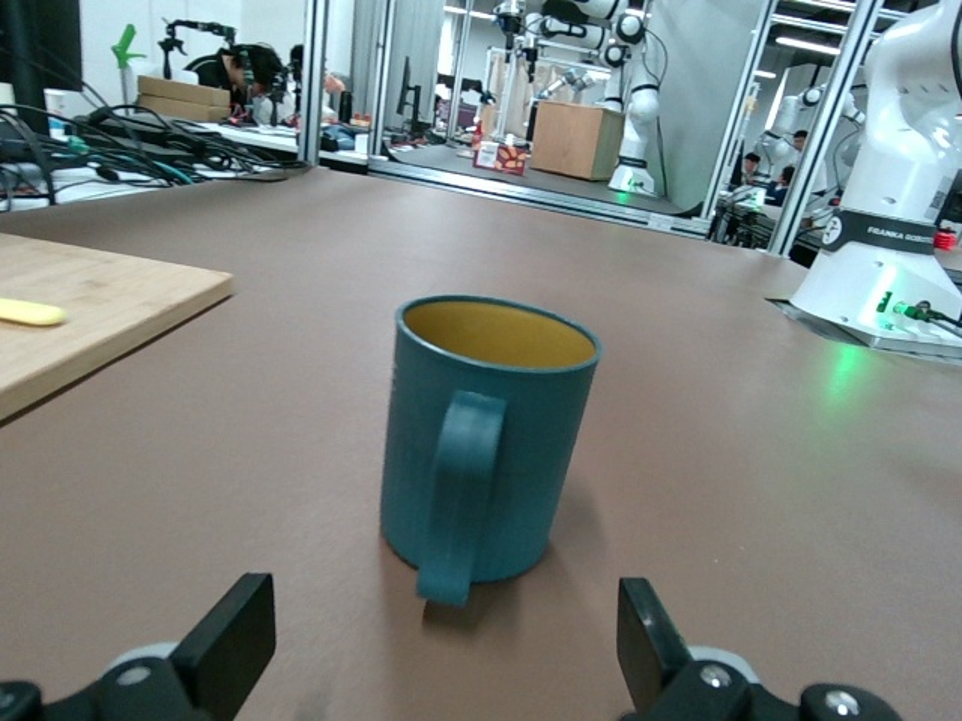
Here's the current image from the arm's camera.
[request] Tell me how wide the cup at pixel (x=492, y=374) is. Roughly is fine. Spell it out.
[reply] seven centimetres
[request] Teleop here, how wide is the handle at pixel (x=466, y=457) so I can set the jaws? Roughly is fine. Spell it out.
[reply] two centimetres
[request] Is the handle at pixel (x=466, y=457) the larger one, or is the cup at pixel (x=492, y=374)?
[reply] the cup
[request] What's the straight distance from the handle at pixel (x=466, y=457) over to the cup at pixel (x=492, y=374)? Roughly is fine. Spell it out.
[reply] three centimetres
